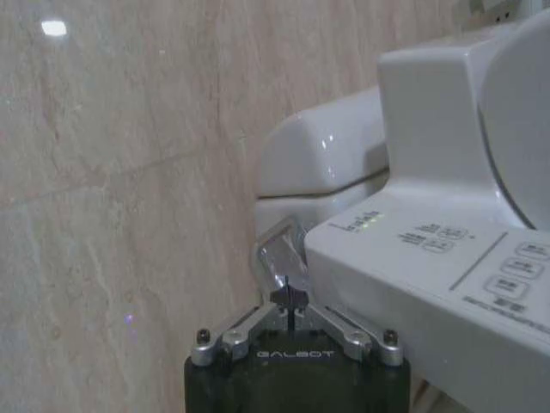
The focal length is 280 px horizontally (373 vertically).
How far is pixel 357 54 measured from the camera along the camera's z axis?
0.515 metres

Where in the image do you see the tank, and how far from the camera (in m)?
[319,156], 0.254 m

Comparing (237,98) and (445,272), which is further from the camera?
(237,98)

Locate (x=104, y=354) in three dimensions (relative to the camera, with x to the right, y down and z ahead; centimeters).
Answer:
(-19.4, 11.9, 31.1)

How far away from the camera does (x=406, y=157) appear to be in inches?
8.13

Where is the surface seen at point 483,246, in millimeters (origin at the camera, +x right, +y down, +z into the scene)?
(98, 12, 132)

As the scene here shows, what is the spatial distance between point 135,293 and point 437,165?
32.1cm

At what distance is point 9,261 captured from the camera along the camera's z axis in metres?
0.269

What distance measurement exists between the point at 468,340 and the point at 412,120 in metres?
0.128

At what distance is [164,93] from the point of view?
0.341 m

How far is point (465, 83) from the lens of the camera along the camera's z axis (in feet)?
0.533

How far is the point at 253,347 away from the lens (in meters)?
0.126

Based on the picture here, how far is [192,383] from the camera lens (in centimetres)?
11.0

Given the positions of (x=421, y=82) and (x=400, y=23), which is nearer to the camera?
(x=421, y=82)

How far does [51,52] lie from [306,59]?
33.3 centimetres

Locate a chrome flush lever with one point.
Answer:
(280,255)

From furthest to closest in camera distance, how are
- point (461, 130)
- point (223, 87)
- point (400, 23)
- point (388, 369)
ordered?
point (400, 23) > point (223, 87) > point (461, 130) > point (388, 369)

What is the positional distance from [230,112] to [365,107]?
0.186 metres

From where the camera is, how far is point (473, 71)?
0.159 metres
